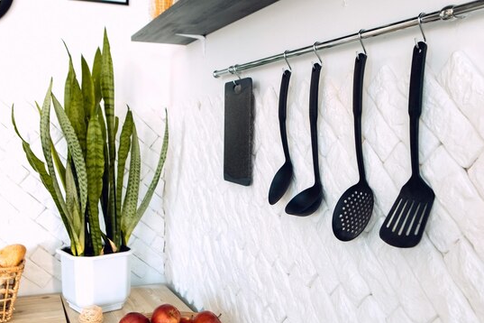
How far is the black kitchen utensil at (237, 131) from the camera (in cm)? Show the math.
Edges: (239, 78), (237, 184)
Physical size across the line of sight: about 27.1 cm
Size in the image = sqrt((239 - 237)^2 + (184 - 78)^2) = 106 px
Focal length: about 530 px
Depth = focal length * physical size / size in the image = 530 * 27.1 / 106 = 135.5 cm
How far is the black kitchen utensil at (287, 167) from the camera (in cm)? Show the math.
Edges: (288, 69), (273, 205)
Physical size across the line of sight: about 29.2 cm
Size in the image = sqrt((288 - 273)^2 + (205 - 69)^2) = 137 px
Depth = focal length * physical size / size in the image = 530 * 29.2 / 137 = 113.0 cm
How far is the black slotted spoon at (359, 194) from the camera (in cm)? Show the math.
Edges: (366, 55), (338, 240)
Physical size across the line of sight: about 31.2 cm
Size in the image = sqrt((366 - 338)^2 + (240 - 55)^2) = 187 px
Depth = focal length * physical size / size in the image = 530 * 31.2 / 187 = 88.4 cm
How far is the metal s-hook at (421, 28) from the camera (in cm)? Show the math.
Edges: (422, 12), (424, 43)
Physical size across the line of sight: about 4.3 cm
Size in the image = sqrt((424 - 422)^2 + (43 - 12)^2) = 31 px
Depth = focal length * physical size / size in the image = 530 * 4.3 / 31 = 73.5 cm
